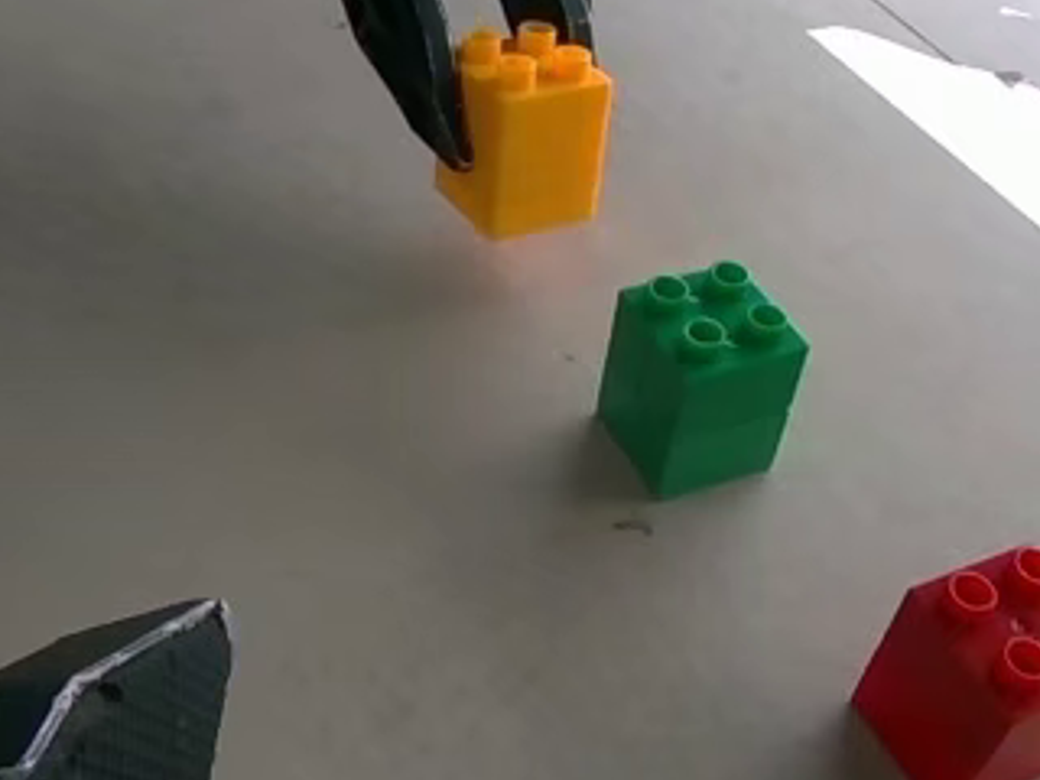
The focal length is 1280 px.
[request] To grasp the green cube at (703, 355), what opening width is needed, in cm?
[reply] 4.8 cm
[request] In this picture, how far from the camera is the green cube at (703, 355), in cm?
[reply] 25.9 cm
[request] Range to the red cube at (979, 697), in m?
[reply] 0.217 m
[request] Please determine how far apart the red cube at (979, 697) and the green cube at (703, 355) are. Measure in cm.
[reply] 8.7 cm
